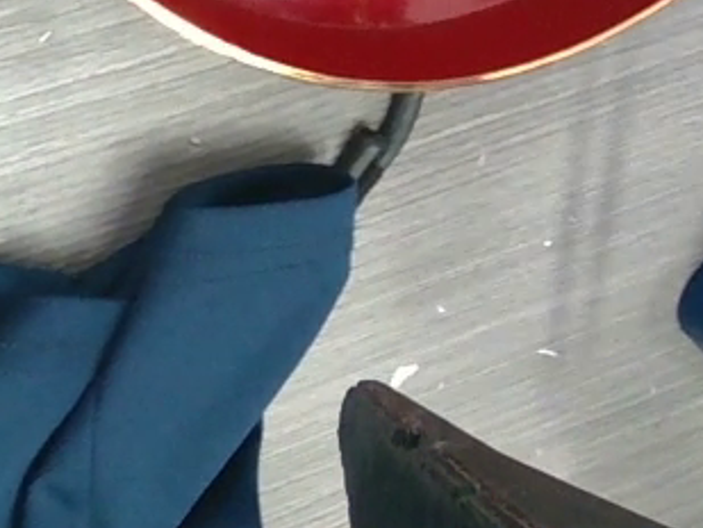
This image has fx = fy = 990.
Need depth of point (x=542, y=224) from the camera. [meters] 0.364 m.
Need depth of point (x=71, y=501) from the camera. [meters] 0.271 m.
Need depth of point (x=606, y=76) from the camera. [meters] 0.346 m.
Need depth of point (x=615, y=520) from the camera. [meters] 0.098 m.
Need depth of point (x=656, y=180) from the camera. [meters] 0.384 m.
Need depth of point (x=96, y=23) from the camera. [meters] 0.243 m.
